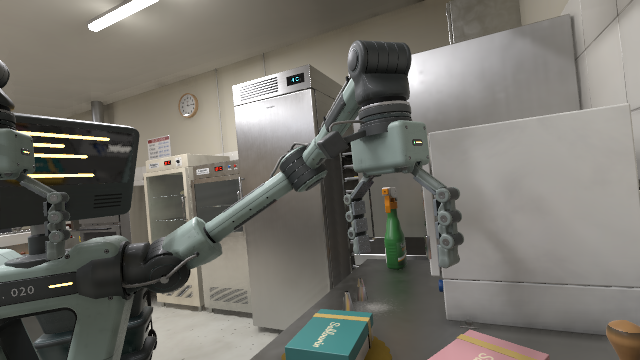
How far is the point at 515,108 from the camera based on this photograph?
3.129 ft

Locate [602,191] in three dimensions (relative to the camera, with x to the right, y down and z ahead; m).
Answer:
(0.393, 0.016, 0.433)

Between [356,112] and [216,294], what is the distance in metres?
2.896

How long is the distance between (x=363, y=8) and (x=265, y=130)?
1374 mm

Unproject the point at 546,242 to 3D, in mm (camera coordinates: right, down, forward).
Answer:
(336, 93, 462)

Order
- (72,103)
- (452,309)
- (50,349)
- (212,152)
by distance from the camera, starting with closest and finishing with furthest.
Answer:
(452,309) < (50,349) < (212,152) < (72,103)

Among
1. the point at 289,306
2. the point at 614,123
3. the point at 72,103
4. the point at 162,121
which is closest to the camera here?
the point at 614,123

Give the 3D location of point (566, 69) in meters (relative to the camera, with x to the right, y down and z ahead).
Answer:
(0.710, -0.318, 0.897)

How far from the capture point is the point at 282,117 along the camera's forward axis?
7.675 ft

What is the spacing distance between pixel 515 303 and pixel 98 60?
13.054 feet

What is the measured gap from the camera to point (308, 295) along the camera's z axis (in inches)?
89.89

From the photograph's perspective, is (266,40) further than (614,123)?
Yes

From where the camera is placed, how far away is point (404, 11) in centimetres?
271.1

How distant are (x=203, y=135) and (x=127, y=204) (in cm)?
332.7

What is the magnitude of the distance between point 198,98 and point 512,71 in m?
3.579

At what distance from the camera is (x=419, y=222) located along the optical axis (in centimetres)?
108.6

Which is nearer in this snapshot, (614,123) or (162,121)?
(614,123)

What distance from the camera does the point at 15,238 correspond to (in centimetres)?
145.2

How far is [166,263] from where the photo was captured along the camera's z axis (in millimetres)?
606

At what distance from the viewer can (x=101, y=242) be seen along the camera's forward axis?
0.588m

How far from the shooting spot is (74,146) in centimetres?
55.1

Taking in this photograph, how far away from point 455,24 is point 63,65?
372.8 cm
